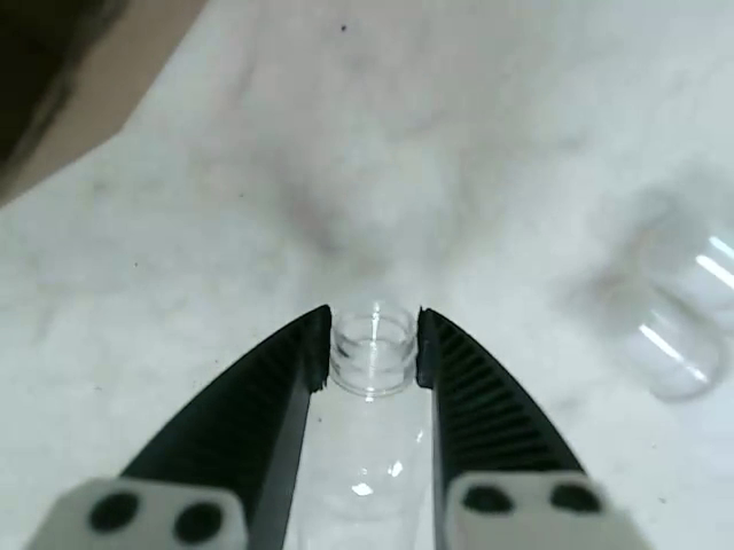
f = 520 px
Distance of point (283, 312) from the lens? Reply in plain English.
Point (283, 312) sits 0.143 m from the camera.
Measure the straight-line distance from point (258, 298) to point (262, 195). Reply in plain English.
The real-world distance between point (258, 298) and point (262, 195) is approximately 0.029 m.
Does the camera see point (260, 125) from a shorter distance than point (51, 348)?
Yes.
Distance of point (258, 298) from the lens? Reply in plain English.
The distance between the lens and point (258, 298) is 0.142 m.
How far is point (262, 195) from where the picture was taken? Reply in plain English.
The range from the camera to point (262, 195) is 0.131 m.
